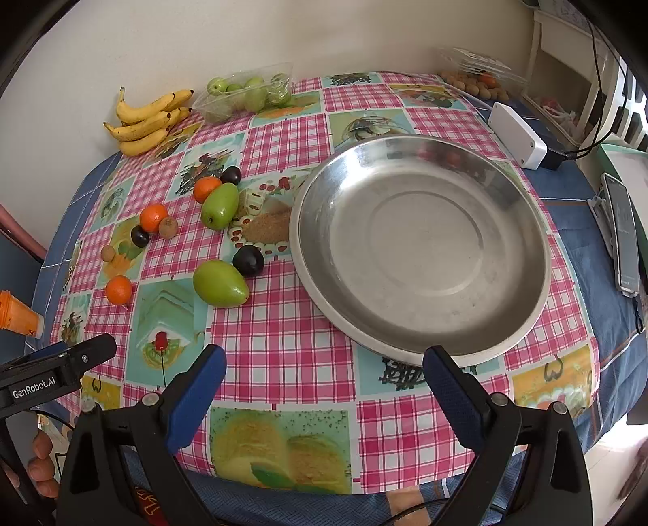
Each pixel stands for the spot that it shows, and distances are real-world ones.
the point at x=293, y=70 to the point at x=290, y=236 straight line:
44 centimeters
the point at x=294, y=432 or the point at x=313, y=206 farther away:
the point at x=313, y=206
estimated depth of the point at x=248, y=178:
27 centimeters
